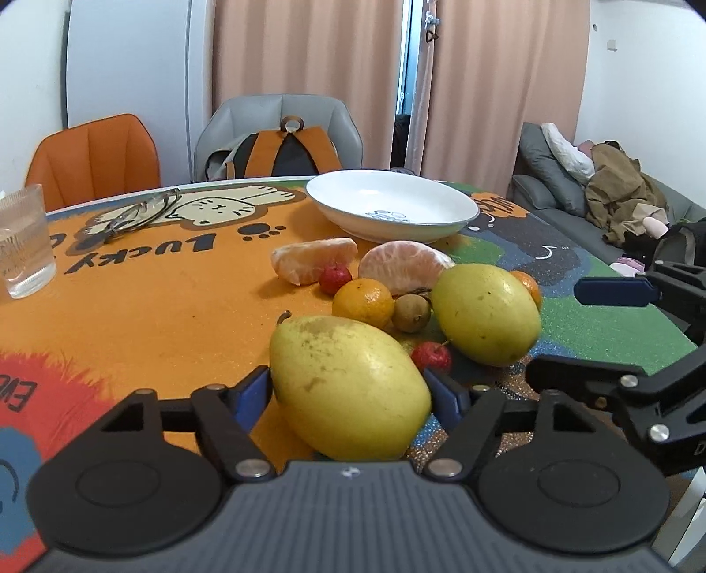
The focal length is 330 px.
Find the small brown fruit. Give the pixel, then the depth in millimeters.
x=411, y=312, 208 millimeters
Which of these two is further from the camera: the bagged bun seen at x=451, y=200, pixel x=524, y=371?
can't see any bagged bun
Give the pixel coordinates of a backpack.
x=287, y=152
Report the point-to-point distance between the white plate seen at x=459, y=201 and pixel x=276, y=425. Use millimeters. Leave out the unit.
340
